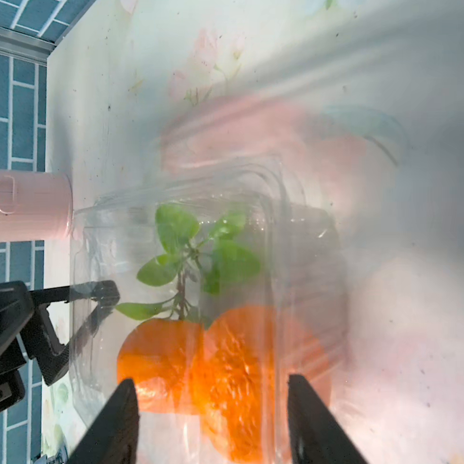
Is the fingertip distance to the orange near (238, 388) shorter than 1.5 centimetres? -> No
